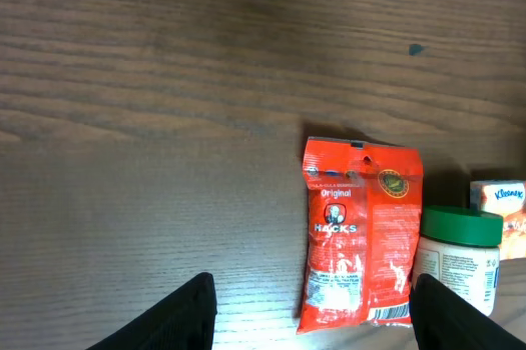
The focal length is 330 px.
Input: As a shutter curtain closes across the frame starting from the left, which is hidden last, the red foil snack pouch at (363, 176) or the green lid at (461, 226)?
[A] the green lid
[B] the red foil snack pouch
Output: [A]
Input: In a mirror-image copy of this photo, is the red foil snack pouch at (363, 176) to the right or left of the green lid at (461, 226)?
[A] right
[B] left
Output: [A]
